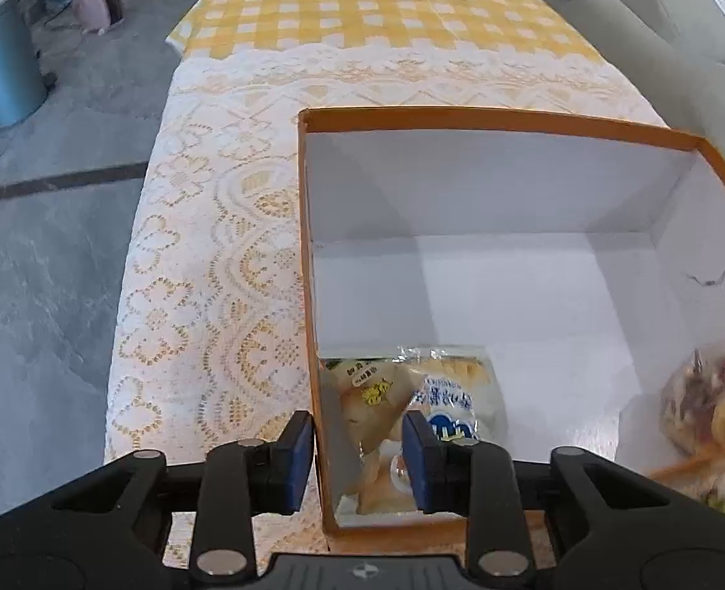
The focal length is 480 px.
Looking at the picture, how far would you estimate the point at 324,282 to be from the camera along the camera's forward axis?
0.320m

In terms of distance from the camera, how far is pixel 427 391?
0.234m

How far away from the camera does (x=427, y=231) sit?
34.2 centimetres

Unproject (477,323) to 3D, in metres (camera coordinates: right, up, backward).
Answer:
(0.076, -0.018, -0.310)

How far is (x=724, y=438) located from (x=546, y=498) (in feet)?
0.708

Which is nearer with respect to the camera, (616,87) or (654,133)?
(654,133)

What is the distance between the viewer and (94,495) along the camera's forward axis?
0.253 feet

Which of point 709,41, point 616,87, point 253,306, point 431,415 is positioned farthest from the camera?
point 709,41

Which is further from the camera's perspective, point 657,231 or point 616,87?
point 616,87

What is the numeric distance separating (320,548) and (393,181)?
22.1cm

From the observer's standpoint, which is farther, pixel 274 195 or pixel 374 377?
pixel 274 195

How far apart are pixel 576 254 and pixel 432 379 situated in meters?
0.185

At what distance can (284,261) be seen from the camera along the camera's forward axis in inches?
13.08

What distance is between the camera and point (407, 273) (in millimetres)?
329

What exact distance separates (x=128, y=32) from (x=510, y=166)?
1713 mm

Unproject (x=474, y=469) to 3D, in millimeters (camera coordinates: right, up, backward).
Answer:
(23, -35, -91)

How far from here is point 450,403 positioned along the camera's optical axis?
0.230m

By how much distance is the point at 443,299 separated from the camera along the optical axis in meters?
0.319

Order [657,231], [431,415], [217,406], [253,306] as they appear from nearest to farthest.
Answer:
[431,415] < [217,406] < [253,306] < [657,231]

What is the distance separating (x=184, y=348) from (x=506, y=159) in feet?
0.781

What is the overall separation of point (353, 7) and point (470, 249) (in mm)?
471

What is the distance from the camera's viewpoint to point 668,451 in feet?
0.858

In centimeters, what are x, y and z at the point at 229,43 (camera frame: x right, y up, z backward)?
(-16.6, 31.7, -52.8)
